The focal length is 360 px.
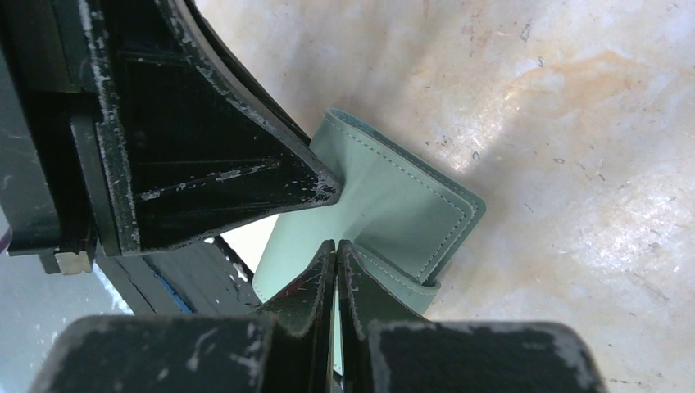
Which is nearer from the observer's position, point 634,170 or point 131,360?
point 131,360

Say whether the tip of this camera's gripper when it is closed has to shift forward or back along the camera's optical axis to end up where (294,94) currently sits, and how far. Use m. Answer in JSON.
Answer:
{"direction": "forward", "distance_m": 0.025}

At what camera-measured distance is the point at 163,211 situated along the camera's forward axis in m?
0.116

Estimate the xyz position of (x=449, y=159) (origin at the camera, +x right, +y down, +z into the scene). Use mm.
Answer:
(42, -16, 145)

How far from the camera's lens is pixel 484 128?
13.6cm

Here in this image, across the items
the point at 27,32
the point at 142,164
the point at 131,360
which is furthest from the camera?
the point at 142,164

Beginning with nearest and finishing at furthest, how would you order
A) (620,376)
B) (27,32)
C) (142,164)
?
1. (27,32)
2. (142,164)
3. (620,376)

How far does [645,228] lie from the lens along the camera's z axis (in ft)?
0.388

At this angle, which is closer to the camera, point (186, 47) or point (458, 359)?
point (458, 359)

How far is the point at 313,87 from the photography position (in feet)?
0.552

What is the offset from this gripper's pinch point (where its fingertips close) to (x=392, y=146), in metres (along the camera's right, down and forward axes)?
(0.023, -0.042, 0.001)

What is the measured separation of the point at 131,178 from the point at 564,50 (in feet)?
0.464

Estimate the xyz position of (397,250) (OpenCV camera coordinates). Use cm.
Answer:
(2.0, 2.1, 14.5)

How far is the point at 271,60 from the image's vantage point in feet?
0.579

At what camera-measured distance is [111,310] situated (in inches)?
11.42

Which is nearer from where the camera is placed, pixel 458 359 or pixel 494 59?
pixel 458 359

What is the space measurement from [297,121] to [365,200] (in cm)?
5.7

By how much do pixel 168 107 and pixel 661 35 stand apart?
14.8 centimetres

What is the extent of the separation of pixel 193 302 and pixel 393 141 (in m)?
0.182

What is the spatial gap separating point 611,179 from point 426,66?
3.08 inches

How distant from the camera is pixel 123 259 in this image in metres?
0.265

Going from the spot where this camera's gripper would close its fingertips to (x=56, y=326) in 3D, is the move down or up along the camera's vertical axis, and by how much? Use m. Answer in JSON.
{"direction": "down", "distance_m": 0.106}

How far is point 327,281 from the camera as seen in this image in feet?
0.324

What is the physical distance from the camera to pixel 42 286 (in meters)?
0.347

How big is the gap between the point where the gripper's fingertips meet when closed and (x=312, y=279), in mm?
50

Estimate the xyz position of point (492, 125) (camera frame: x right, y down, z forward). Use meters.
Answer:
(0.055, -0.028, 0.135)

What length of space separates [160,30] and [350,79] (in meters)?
0.091
